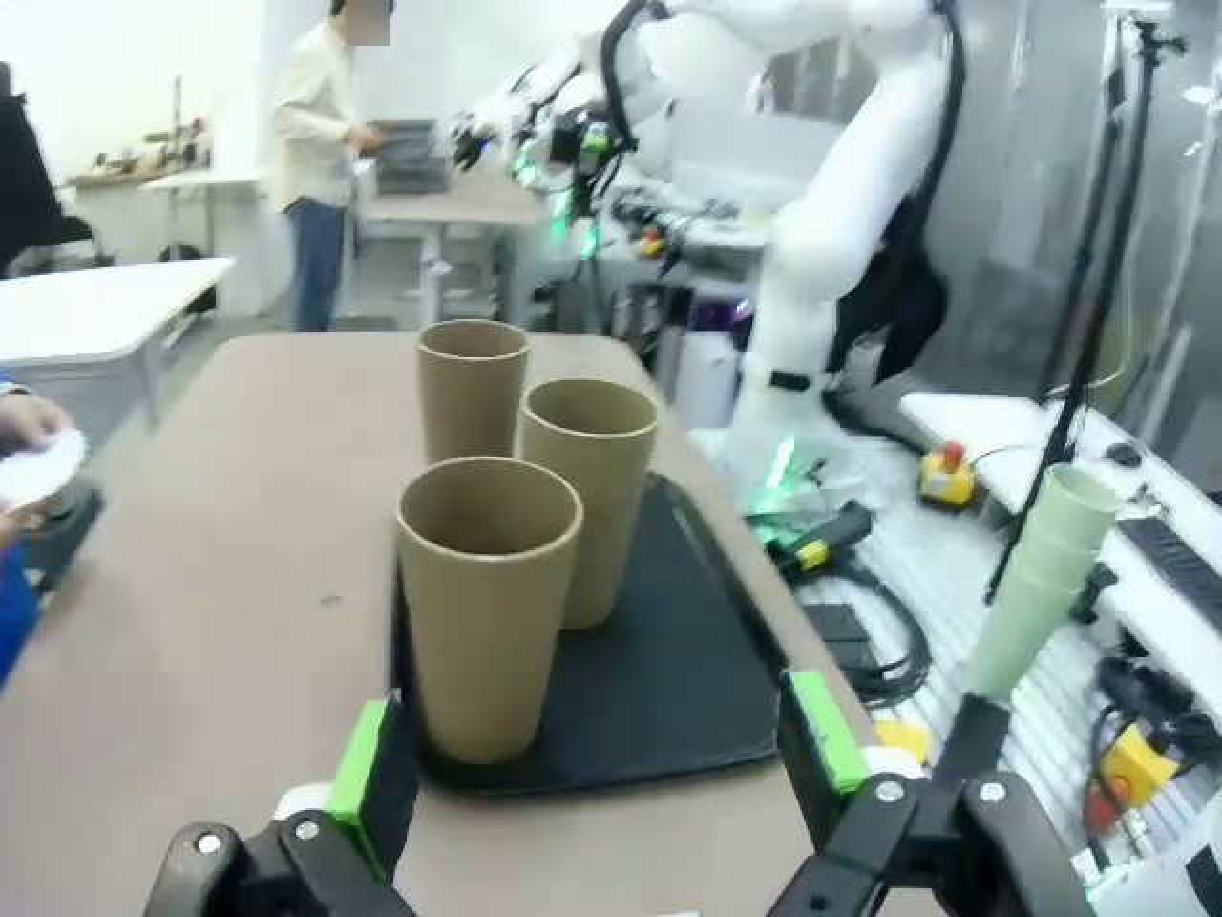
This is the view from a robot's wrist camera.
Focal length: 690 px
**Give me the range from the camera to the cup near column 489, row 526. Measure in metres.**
about 0.358 m

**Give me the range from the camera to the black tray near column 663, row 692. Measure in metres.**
about 0.429 m

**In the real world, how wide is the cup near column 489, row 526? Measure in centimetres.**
about 7.5 cm

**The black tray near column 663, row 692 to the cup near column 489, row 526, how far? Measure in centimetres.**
about 16.5 cm

